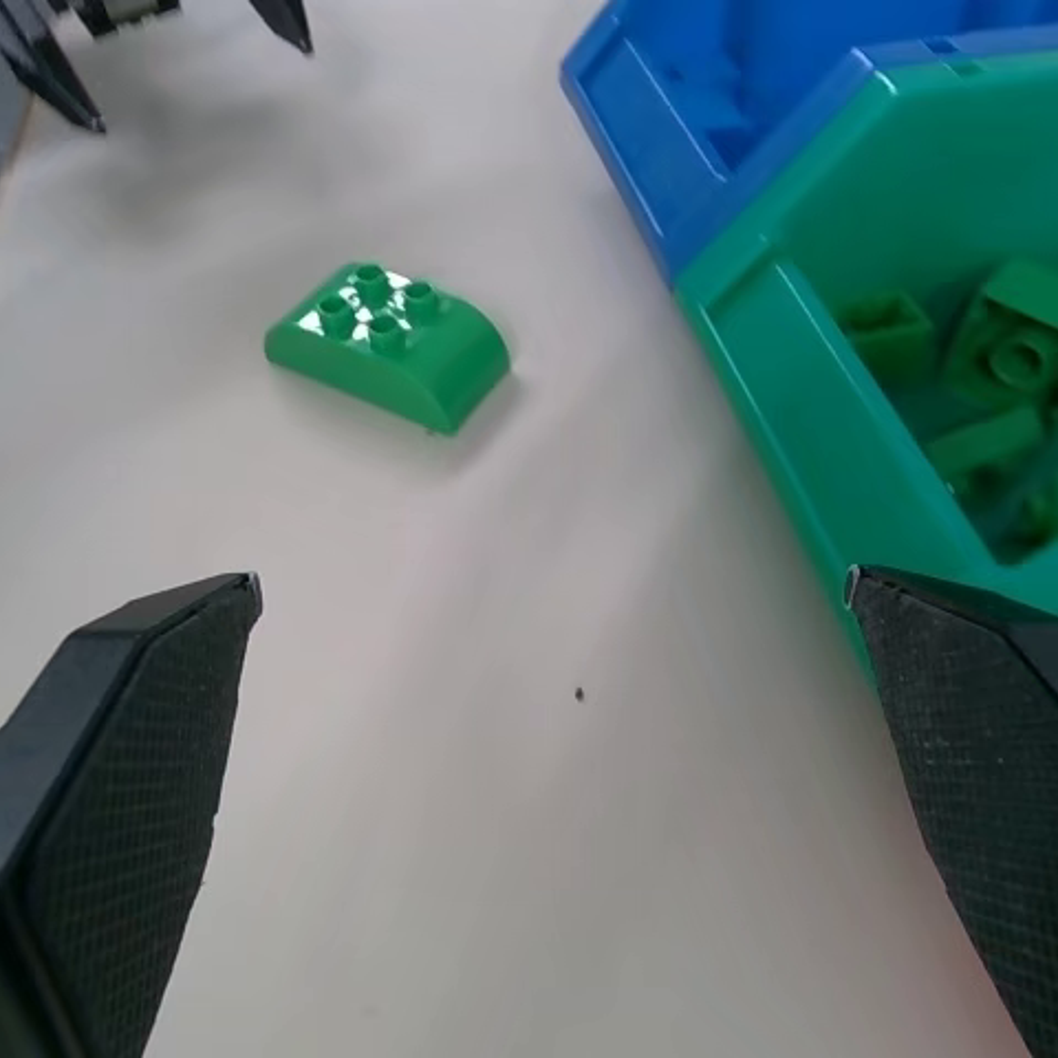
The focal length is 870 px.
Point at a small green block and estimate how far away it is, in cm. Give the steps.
Pixel: (889, 329)
Edge pixels: (867, 298), (920, 377)
Span in the image = sqrt((920 - 867)^2 + (377 - 298)^2) = 95 px
Real span: about 2.4 cm
Distance from the camera = focal length * real span / span in the image = 870 * 2.4 / 95 = 22.0 cm
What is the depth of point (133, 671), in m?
0.070
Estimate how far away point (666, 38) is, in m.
0.272
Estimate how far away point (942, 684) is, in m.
0.083
